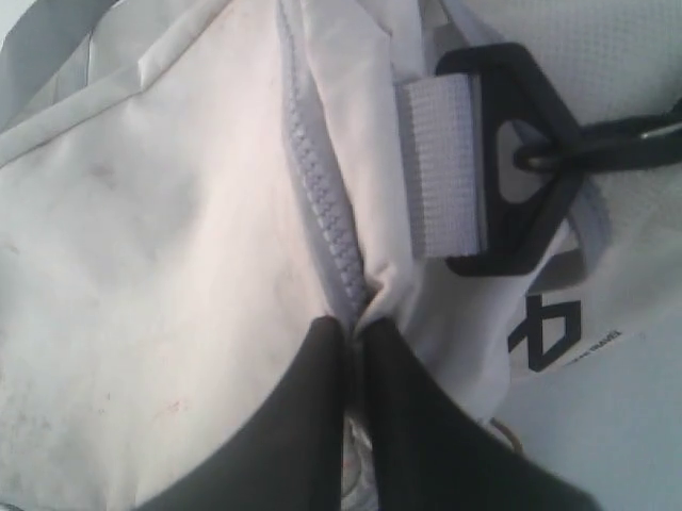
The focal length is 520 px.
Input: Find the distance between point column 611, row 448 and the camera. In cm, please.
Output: 22.2
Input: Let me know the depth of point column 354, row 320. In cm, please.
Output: 11.6
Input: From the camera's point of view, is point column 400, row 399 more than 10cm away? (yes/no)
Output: No
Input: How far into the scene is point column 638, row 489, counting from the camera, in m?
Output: 0.216
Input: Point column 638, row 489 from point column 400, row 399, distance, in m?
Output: 0.191
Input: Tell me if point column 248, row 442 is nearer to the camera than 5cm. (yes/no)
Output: No
